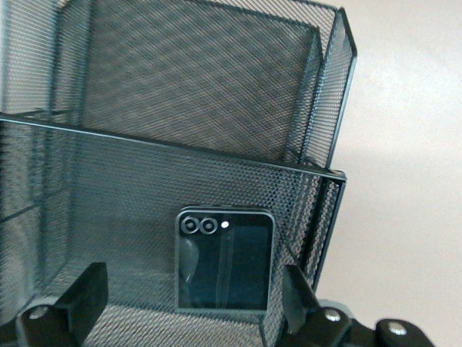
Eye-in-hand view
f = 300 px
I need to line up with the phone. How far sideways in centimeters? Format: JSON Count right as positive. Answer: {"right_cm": 1.7}
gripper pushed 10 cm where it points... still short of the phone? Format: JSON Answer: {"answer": false}
